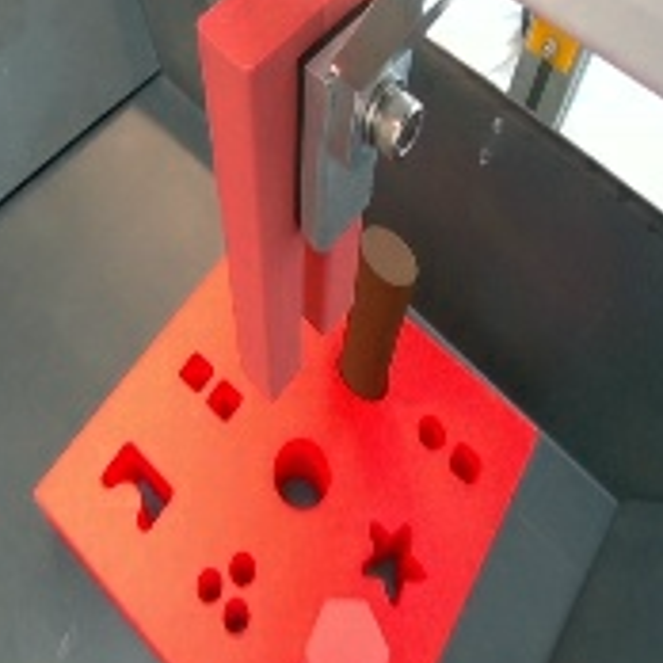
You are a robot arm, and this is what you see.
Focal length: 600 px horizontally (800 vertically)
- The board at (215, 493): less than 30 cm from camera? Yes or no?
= No
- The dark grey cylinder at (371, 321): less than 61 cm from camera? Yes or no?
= Yes
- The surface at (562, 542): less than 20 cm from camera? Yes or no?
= No
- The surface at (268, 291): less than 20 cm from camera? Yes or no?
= Yes
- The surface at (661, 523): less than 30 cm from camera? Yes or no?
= No
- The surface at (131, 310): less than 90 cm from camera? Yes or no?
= Yes
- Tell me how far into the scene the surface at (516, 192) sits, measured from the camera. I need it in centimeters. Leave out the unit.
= 40.9
